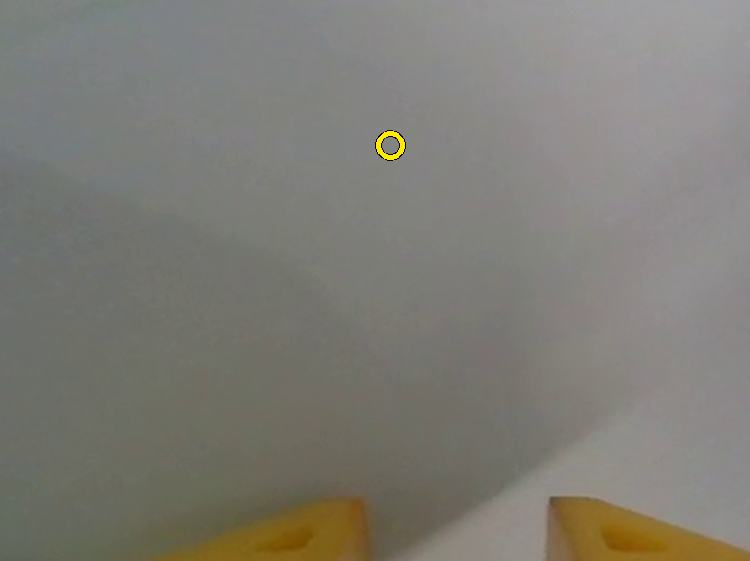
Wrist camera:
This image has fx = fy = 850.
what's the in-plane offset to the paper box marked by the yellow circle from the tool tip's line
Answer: left by 0.7cm / up by 4.0cm
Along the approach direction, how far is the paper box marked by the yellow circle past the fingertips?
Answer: 2.1cm
